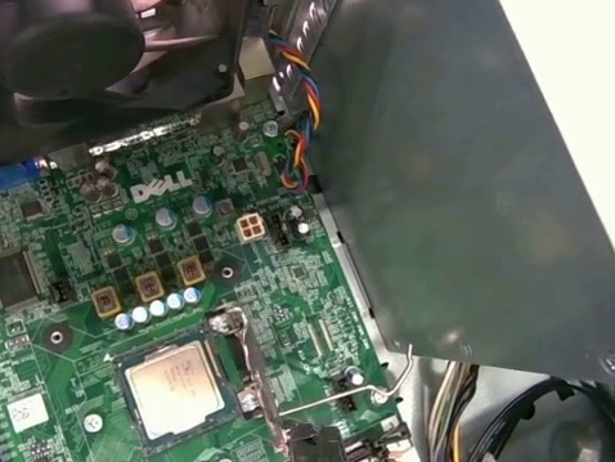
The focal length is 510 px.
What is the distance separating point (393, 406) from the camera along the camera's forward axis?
230 mm

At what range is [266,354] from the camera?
22.2 cm

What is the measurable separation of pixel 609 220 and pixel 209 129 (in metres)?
0.17

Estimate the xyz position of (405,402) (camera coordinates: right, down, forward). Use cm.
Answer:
(4.7, 8.2, 24.2)

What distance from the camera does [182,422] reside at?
20.3cm

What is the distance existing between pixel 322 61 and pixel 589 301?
0.427 ft

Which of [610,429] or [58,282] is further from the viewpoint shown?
[610,429]

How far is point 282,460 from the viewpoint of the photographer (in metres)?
0.21

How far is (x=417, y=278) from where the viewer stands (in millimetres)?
187

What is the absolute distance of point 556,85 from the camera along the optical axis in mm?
105

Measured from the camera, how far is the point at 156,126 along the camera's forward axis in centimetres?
22.8

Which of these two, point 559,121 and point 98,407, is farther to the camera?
point 98,407

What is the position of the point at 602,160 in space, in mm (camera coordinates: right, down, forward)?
(59, -14, 104)

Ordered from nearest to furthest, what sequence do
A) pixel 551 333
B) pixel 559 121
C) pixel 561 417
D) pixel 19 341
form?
pixel 559 121 → pixel 551 333 → pixel 19 341 → pixel 561 417

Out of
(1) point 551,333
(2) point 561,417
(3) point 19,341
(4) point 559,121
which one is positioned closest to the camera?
(4) point 559,121

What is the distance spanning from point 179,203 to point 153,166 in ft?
0.07

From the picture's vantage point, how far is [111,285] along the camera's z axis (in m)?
0.21

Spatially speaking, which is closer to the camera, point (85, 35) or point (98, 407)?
point (85, 35)

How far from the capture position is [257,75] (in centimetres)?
21.5

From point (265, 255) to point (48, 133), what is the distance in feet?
0.34

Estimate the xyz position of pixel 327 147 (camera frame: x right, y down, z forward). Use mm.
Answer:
(8, -36, 224)

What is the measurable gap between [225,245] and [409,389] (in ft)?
0.36
